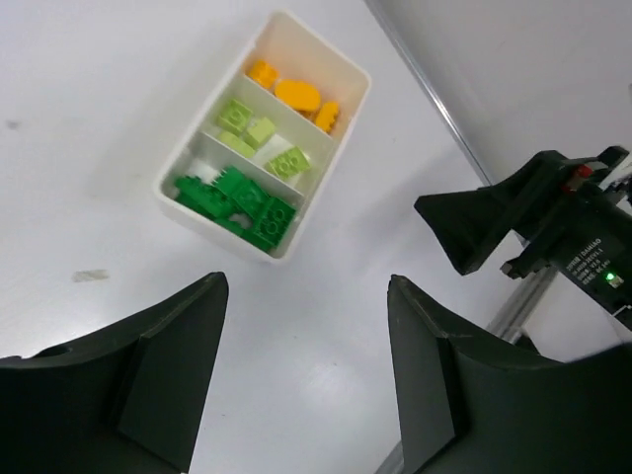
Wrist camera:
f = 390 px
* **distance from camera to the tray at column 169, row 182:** 0.37m.
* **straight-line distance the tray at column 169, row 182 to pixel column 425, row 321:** 0.33m.
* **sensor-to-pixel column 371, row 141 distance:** 0.57m.
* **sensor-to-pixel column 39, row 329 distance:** 0.36m.
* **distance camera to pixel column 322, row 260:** 0.50m.
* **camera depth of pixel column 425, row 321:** 0.10m.
